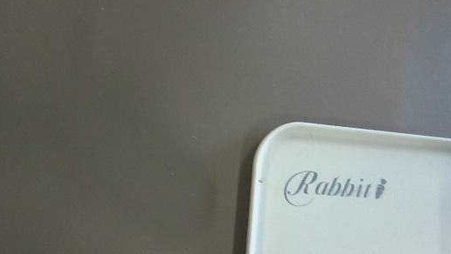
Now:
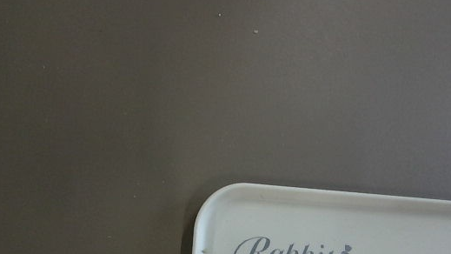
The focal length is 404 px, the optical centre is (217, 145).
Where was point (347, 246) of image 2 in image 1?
[382, 180]
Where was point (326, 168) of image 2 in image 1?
[367, 109]
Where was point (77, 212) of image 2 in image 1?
[145, 146]
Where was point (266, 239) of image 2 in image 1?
[314, 173]
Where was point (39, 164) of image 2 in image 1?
[107, 100]
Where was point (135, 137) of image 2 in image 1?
[196, 75]
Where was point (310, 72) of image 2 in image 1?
[356, 17]
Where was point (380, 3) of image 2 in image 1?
out of view
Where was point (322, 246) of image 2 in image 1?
[362, 180]
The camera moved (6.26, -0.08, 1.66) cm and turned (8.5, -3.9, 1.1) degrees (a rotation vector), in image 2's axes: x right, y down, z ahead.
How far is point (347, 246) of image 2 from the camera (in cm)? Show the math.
In image 1: (382, 180)
Lens distortion: small
Without the rotation = (382, 180) rotated by (-8.5, 3.9, -1.1) degrees = (421, 240)
Parallax in x = 421 − 347 = 74 px
Pixels from centre = 421 − 217 = 204 px
Depth = (focal length × move right − pixels from centre × move ahead) / parallax = (404 × 6.26 − 204 × 1.66) / 74 = (2529.04 − 338.64) / 74 = 2190.4 / 74 = 29.6 cm
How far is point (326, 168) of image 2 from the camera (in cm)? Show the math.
In image 1: (367, 109)
Lens distortion: small
Without the rotation = (367, 109) rotated by (-8.5, 3.9, -1.1) degrees = (399, 166)
Parallax in x = 399 − 326 = 73 px
Pixels from centre = 399 − 217 = 182 px
Depth = (focal length × move right − pixels from centre × move ahead) / parallax = (404 × 6.26 − 182 × 1.66) / 73 = (2529.04 − 302.12) / 73 = 2226.92 / 73 = 30.5 cm
